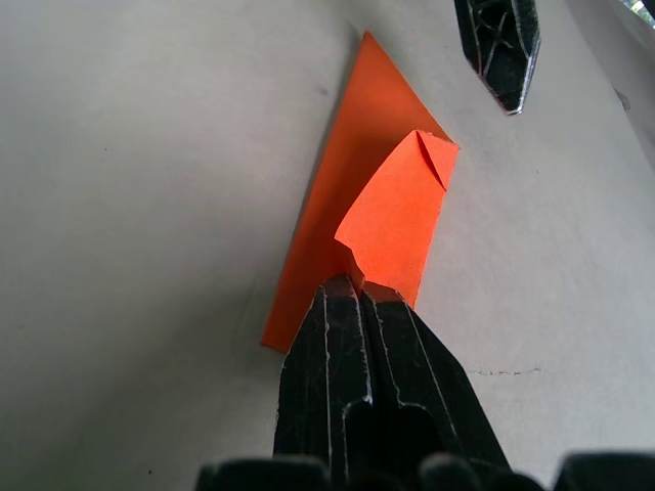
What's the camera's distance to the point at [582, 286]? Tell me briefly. The point at [582, 286] lies at roughly 18.1 centimetres from the camera.
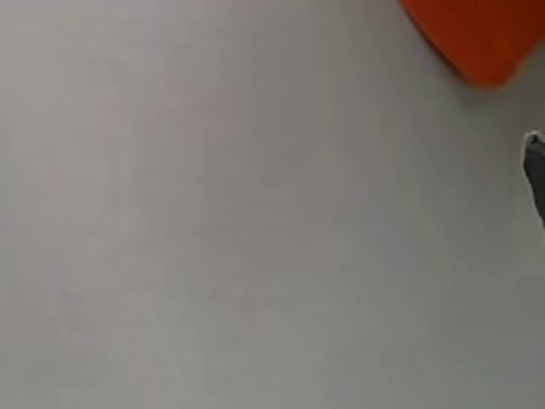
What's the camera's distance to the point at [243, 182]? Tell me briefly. The point at [243, 182] lies at roughly 16.0 centimetres from the camera.
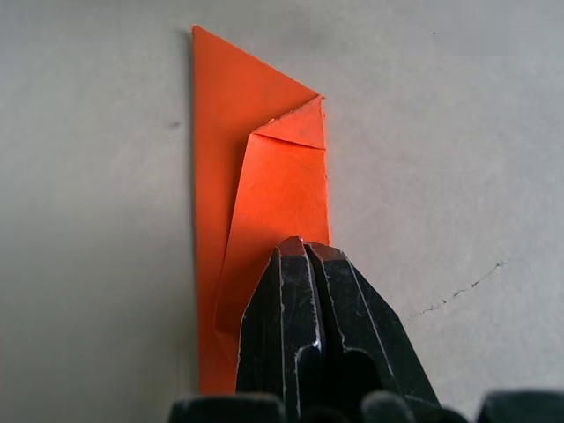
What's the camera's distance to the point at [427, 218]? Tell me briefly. The point at [427, 218] lies at roughly 11.9 centimetres from the camera.
